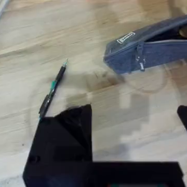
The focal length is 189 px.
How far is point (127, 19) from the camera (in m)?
0.45
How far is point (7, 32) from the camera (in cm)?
43.2
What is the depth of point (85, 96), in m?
0.44
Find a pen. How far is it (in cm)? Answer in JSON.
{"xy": [53, 93], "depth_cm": 43.2}
